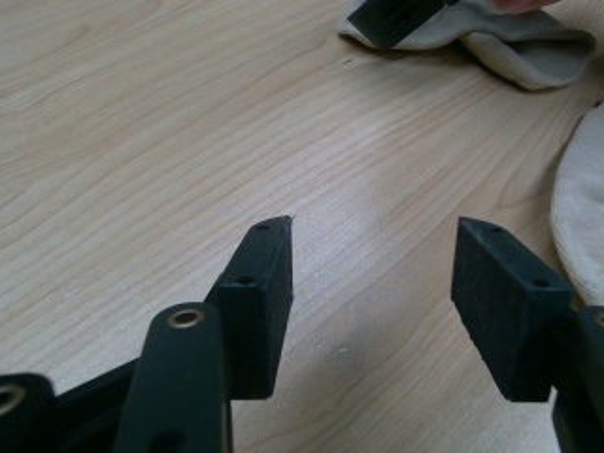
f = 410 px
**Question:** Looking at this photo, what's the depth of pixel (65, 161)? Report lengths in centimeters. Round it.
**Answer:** 18 centimeters

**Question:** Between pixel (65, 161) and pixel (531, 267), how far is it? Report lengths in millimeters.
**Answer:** 182 millimeters

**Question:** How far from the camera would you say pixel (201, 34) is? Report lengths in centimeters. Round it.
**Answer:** 23 centimeters

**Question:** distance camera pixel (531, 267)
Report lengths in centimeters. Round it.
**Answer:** 7 centimeters

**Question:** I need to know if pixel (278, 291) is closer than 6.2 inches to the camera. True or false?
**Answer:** True

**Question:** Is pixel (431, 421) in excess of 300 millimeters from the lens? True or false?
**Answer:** False

